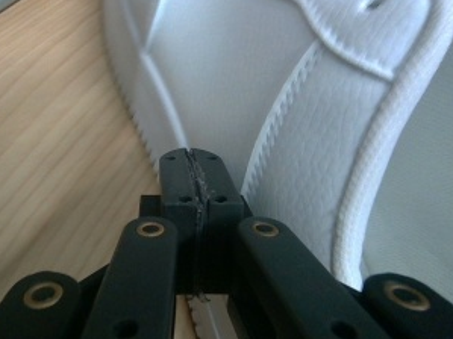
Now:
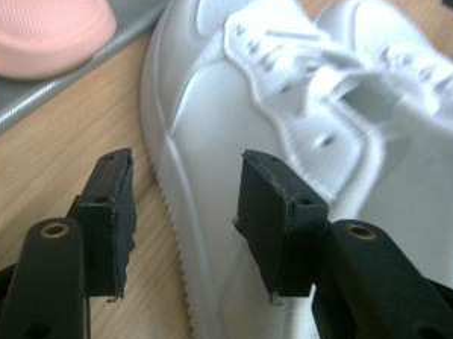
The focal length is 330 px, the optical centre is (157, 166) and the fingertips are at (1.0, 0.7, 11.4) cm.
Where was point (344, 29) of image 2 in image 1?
out of view
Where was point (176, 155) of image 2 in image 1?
[155, 73]
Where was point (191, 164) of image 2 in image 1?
[176, 79]
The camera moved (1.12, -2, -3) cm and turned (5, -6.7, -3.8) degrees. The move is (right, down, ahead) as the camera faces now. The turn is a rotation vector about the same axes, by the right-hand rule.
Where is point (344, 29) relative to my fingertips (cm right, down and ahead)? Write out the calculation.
In image 1: out of view, so can't triangulate
Depth by eye ~ 19.8 cm
Right of the camera ~ 11.3 cm
Down from the camera ~ -8.4 cm
From the fingertips = (right, down, depth) - fingertips = (11.3, -8.4, 19.8) - (1.0, 0.7, 11.4) = (10.3, -9.1, 8.4) cm
Is that point where the fingertips would close? no
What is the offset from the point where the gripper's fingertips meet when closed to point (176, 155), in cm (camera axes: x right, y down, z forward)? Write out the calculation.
In image 1: (155, 73)
Lens distortion: small
Without the rotation = (155, 73) rotated by (-5, 6.7, 3.8) degrees = (199, 104)
Disparity in y = 104 - 155 = -51 px
Pixels from centre = 104 - 166 = -62 px
Depth = (focal length * move down - pixels from centre * move ahead) / disparity = (330 * (-2) - (-62) * (-3)) / (-51) = (-660 - 186) / (-51) = -846 / (-51) = 16.6 cm
Right of the camera = (x - centre x) * depth / focal length = (176 - 157) * 16.6 / 330 = 1.0 cm
Down from the camera = (y - centre y) * depth / focal length = (155 - 166) * 16.6 / 330 = -0.6 cm
From the fingertips = (right, down, depth) - fingertips = (1.0, -0.6, 16.6) - (1.0, 0.7, 11.4) = (0.0, -1.3, 5.2) cm
Is that point where the fingertips would close? no
